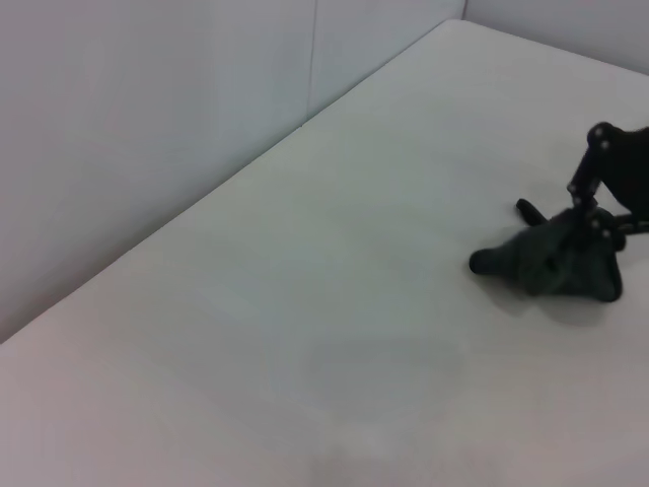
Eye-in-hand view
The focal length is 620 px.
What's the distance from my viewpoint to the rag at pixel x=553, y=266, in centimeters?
About 45.1 centimeters from the camera.

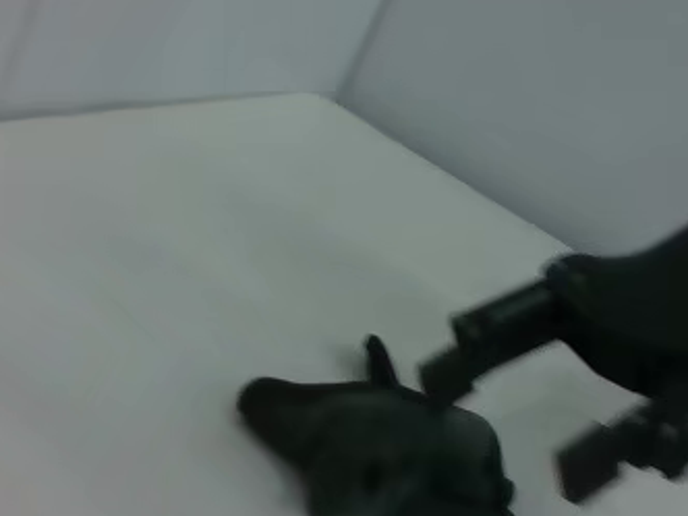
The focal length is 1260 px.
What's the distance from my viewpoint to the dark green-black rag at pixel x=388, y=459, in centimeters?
About 46.5 centimeters from the camera.

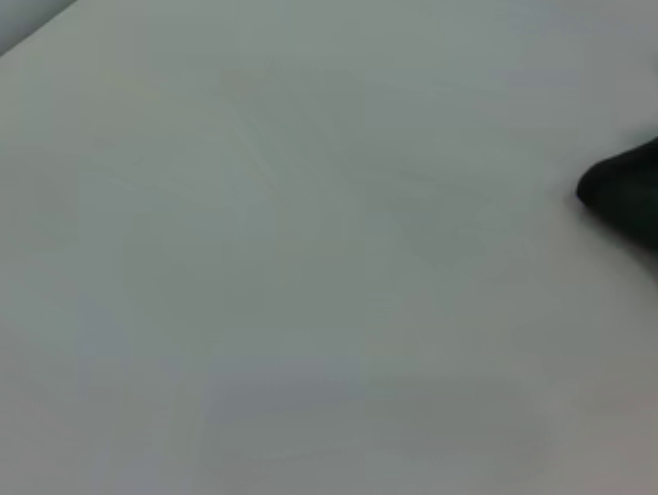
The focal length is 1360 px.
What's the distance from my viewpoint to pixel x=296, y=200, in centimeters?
About 48.1 centimeters from the camera.

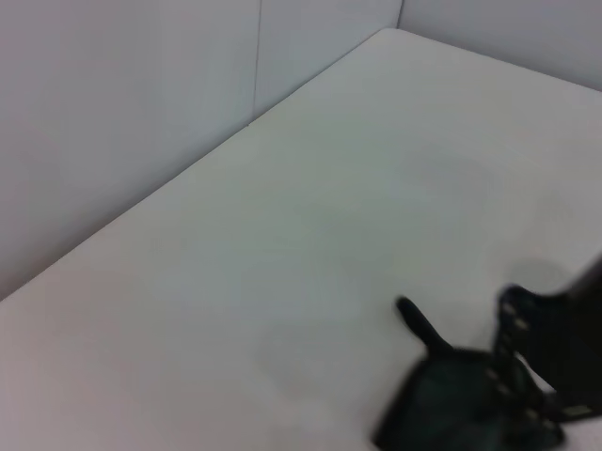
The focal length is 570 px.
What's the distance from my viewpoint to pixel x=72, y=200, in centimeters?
About 43.7 centimeters from the camera.

